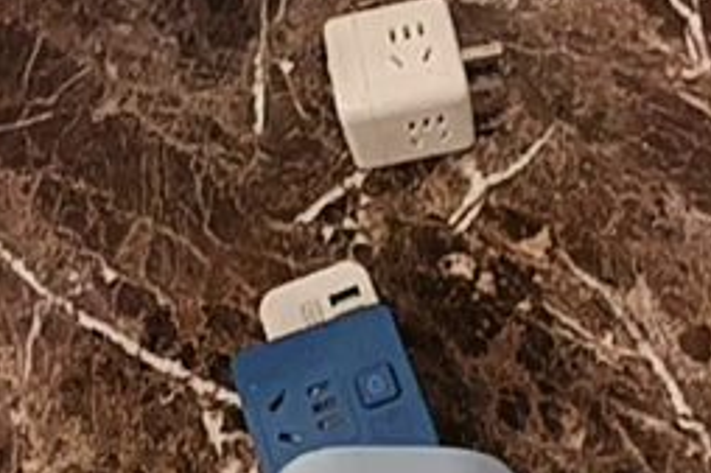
<question>In image coordinates where y increases downward, which object has the bigger y value: the white cube socket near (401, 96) or the blue plug?
a: the blue plug
b: the white cube socket</question>
<answer>a</answer>
<question>Reading the image line by line, starting at the top like a page of text, which of the white cube socket or the blue plug comes earlier?
a: the blue plug
b: the white cube socket</question>
<answer>b</answer>
